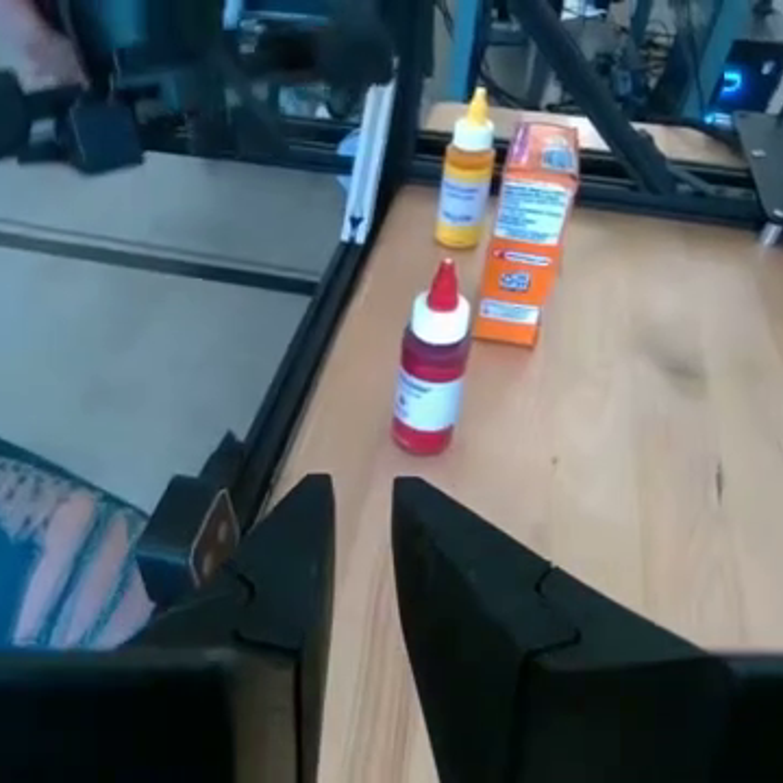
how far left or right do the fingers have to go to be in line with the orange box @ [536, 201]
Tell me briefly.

Close to 0.120 metres right.

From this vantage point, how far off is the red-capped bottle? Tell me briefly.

The depth is 0.361 metres.

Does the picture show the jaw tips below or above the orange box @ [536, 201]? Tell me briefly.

In the picture, the jaw tips are below the orange box @ [536, 201].

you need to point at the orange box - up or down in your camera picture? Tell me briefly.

Needs to go up.

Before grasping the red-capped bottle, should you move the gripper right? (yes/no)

yes

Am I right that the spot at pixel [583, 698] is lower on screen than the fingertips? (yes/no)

Yes.

